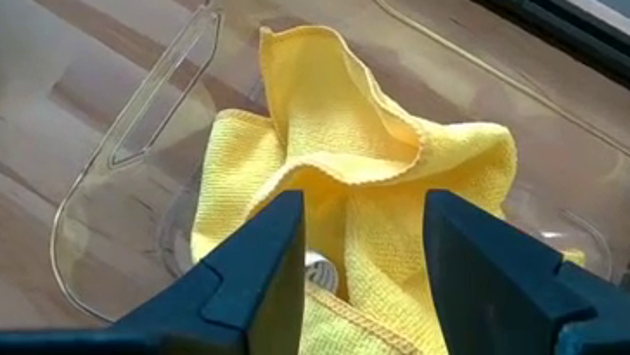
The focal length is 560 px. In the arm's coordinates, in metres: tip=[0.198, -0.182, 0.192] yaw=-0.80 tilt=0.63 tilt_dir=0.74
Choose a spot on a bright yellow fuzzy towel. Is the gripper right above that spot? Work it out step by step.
Bright yellow fuzzy towel: pixel (366, 217)
Going straight down, the gripper lands at: (338, 244)
Error right in the picture: about 0.011 m
Error up in the picture: about 0.010 m
Picture right, in the arm's axes = (cos(yaw), sin(yaw)) = (cos(-0.80), sin(-0.80)) = (0.697, -0.717)
Picture up, in the arm's axes = (-sin(yaw), cos(yaw)) = (0.717, 0.697)
Move = error right * picture right + error up * picture up = 0.011 * (0.697, -0.717) + 0.010 * (0.717, 0.697) = (0.015, -0.001) m
New position = tip + move = (0.198, -0.182) + (0.015, -0.001) = (0.213, -0.183) m
Distance to move = sqrt(0.015^2 + (-0.001)^2) = 0.015 m
Lined up (within 0.02 m)? 0.015 < 0.02, so yes
